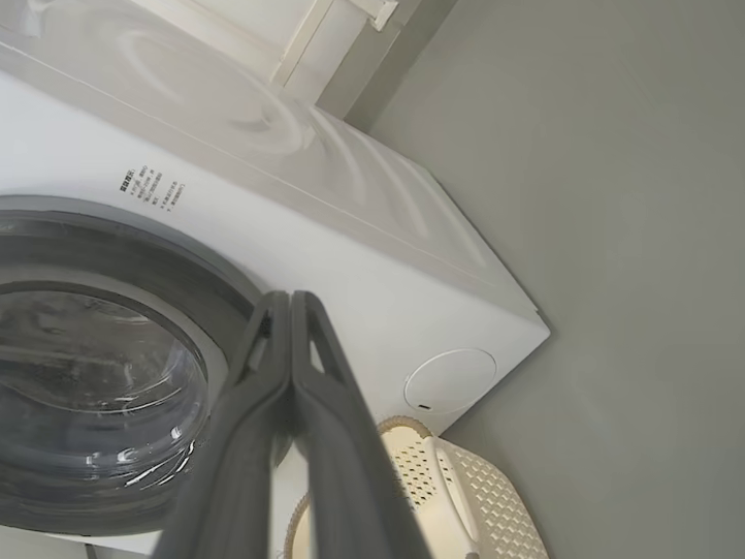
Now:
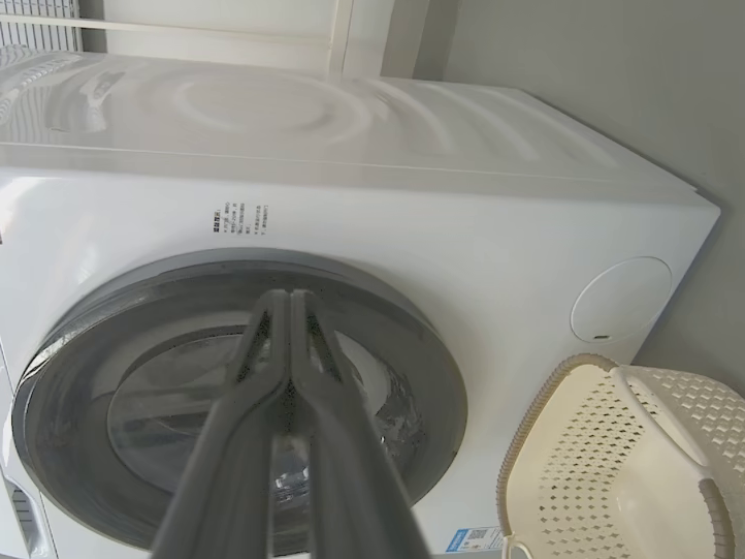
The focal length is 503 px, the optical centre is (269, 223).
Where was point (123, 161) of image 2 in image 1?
[50, 80]
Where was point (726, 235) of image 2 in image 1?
[548, 355]
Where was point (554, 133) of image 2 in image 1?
[446, 218]
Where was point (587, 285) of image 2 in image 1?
[429, 358]
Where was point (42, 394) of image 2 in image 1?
out of view
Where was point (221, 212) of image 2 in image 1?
[135, 173]
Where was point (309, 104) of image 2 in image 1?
[250, 104]
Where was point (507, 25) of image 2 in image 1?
[438, 109]
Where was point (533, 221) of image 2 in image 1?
[409, 288]
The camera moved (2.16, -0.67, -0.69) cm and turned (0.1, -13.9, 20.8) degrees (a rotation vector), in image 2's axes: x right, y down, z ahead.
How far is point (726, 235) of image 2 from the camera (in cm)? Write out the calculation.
Match in image 1: (548, 355)
Lens distortion: too large to triangulate
Depth ≈ 44.5 cm
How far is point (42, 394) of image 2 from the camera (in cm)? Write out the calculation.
Match in image 1: out of view, so can't triangulate
Depth ≈ 44.9 cm
